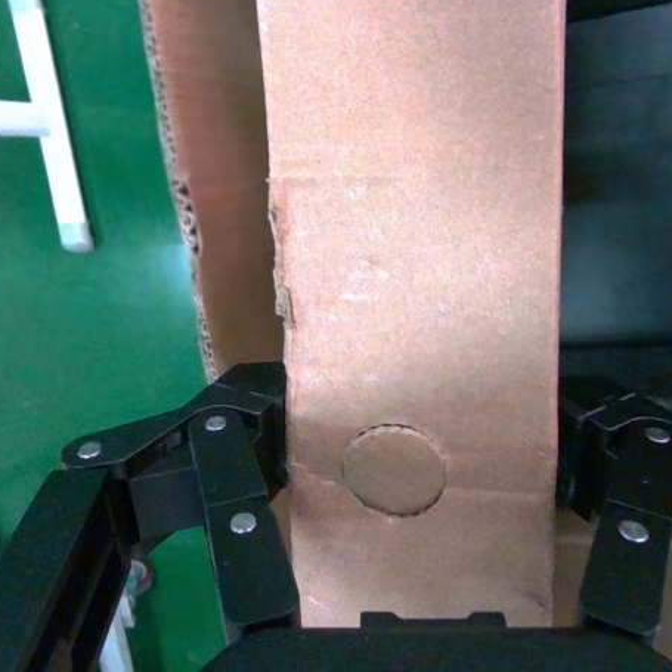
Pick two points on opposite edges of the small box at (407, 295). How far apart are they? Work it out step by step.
Actual size ≈ 5.5 cm
Endpoints: (276, 295), (559, 295)
Size in the image = 559 - 276 = 283 px
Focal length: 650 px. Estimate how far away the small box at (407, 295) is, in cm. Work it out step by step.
Depth = focal length × actual size / size in the image = 650 × 5.5 / 283 = 12.6 cm
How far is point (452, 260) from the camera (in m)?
0.123
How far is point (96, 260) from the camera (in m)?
1.369
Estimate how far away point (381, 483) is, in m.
0.133
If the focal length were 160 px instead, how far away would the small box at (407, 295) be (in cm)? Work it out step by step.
Depth = focal length × actual size / size in the image = 160 × 5.5 / 283 = 3.1 cm
